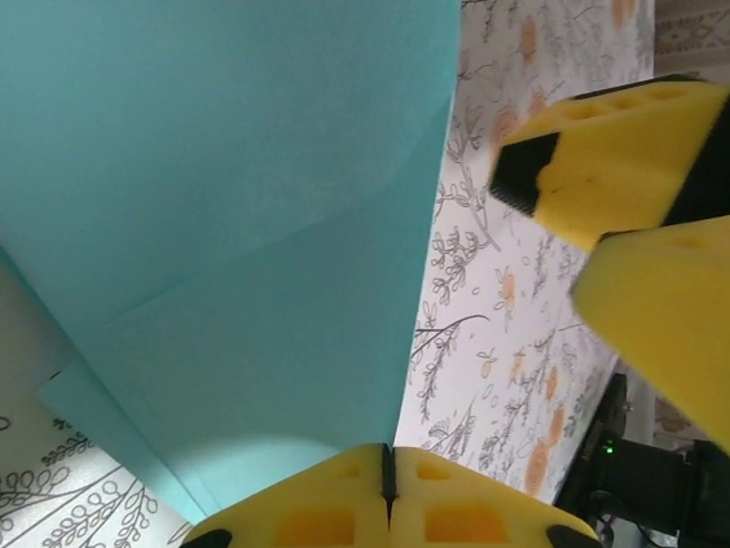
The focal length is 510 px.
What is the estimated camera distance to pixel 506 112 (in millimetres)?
229

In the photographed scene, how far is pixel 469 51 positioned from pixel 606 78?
0.209 m

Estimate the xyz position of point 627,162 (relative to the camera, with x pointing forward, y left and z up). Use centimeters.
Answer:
(13.5, -7.1, 3.0)

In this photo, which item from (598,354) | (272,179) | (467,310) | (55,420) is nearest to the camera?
(55,420)

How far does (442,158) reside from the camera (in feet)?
0.617

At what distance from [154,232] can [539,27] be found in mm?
227

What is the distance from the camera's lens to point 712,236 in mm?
77

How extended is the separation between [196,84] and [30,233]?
42mm

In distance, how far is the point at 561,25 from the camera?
0.273 meters

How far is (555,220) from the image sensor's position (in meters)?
0.143

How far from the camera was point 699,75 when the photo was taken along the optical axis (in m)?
0.508

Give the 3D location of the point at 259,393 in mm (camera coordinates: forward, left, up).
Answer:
(117, 24, -28)

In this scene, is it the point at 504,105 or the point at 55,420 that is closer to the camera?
the point at 55,420

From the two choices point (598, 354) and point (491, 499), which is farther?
point (598, 354)

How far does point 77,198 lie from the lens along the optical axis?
0.295 ft

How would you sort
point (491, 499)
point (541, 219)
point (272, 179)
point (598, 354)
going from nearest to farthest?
point (491, 499), point (272, 179), point (541, 219), point (598, 354)

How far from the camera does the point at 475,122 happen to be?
8.11 inches

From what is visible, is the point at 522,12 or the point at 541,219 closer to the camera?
the point at 541,219

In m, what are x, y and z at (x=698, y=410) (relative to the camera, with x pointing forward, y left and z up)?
(0.078, -0.053, -0.022)

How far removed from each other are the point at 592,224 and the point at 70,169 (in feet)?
0.424

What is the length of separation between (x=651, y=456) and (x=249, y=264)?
39.1 centimetres

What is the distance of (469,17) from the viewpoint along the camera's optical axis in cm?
19.4

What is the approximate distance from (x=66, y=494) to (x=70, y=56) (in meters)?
0.079
